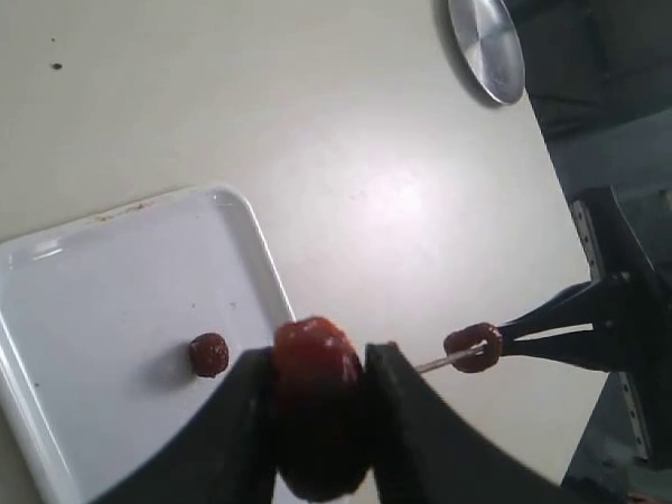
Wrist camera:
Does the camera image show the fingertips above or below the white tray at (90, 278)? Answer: Below.
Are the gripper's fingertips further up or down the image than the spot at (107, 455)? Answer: Up.
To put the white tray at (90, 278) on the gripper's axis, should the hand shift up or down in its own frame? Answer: Down.
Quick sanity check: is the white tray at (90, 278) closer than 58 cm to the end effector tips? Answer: Yes.
